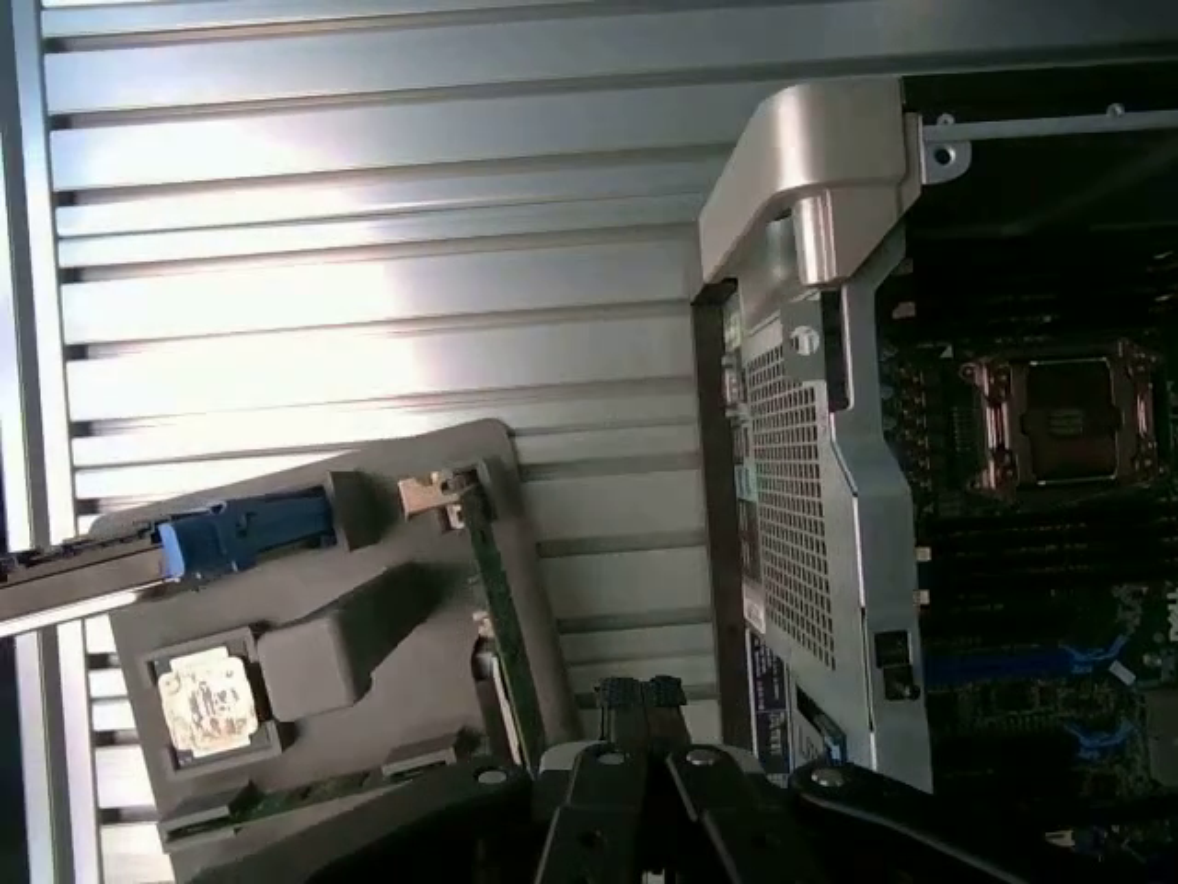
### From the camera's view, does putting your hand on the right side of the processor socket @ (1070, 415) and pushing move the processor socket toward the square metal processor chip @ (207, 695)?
yes

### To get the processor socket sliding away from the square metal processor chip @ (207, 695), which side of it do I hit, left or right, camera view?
left

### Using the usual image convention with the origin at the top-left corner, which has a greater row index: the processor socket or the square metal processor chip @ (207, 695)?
the square metal processor chip

